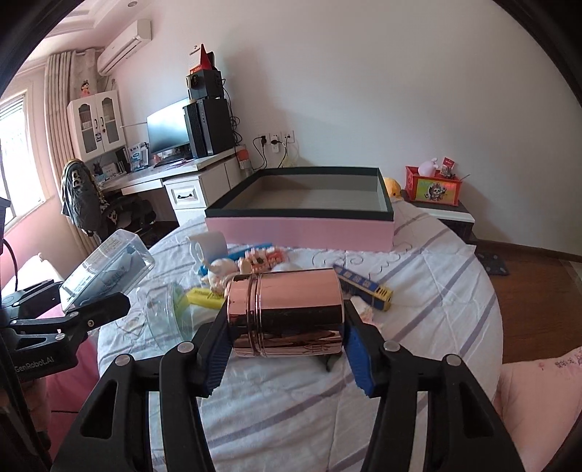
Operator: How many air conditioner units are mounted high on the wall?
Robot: There is one air conditioner unit.
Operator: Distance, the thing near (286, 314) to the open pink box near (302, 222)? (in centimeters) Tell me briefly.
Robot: I'd say 20.7 cm.
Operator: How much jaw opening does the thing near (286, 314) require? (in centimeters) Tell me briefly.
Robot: I'd say 5.1 cm.
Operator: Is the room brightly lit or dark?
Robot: The room is brightly lit, with daylight coming in from a window on the left.
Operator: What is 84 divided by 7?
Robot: 84 divided by 7 is 12.
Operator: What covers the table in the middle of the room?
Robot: A pale cloth with grey stripes
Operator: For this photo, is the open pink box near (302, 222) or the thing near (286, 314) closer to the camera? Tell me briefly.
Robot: Closer: the thing near (286, 314)
